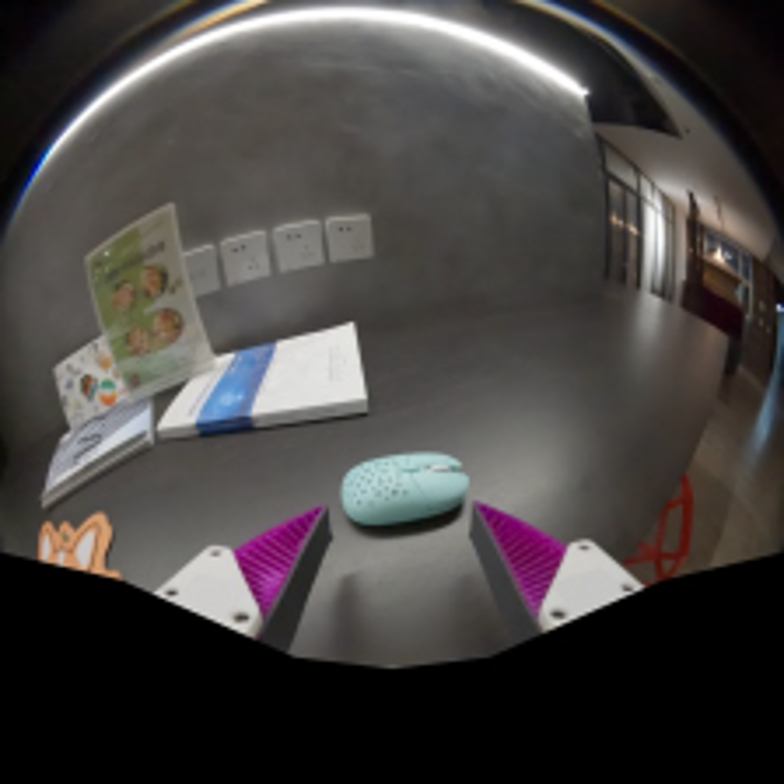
- the mouse maximum length: 9.3 centimeters.
- viewer distance to the mouse: 22.0 centimeters.
